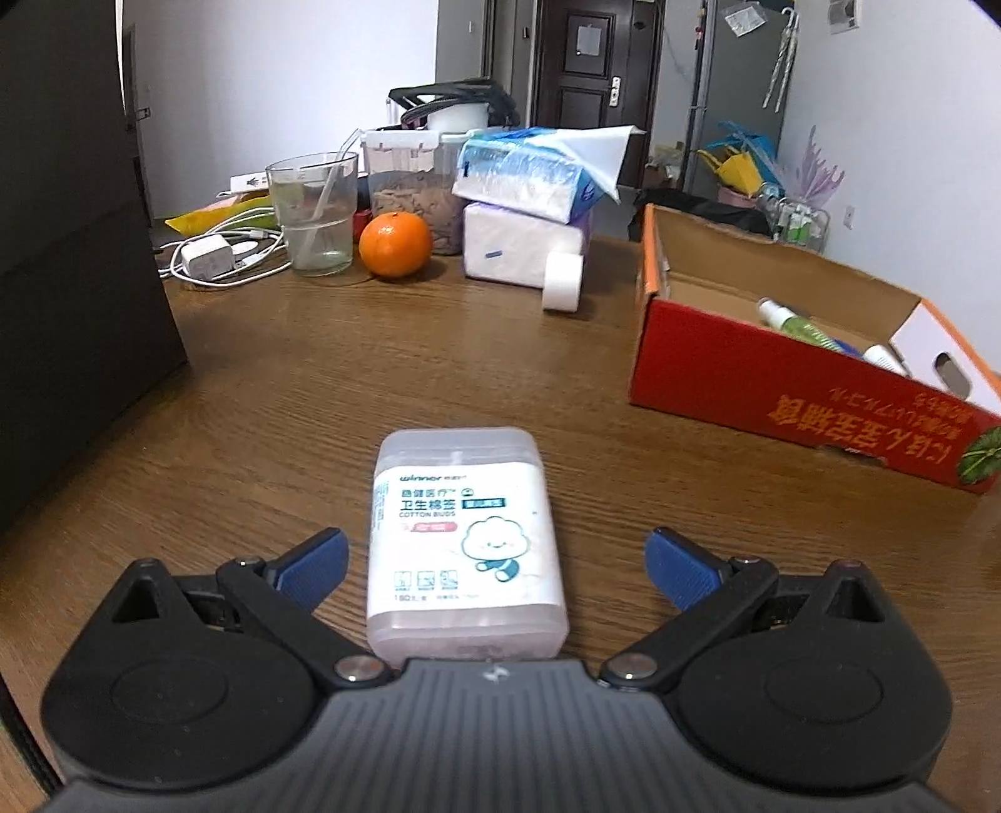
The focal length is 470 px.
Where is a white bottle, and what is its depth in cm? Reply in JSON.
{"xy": [463, 563], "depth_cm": 13.9}
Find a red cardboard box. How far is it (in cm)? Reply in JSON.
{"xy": [711, 363], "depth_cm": 23.5}
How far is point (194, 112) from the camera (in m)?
2.352
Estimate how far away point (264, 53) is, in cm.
202.4
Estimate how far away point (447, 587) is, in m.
0.133
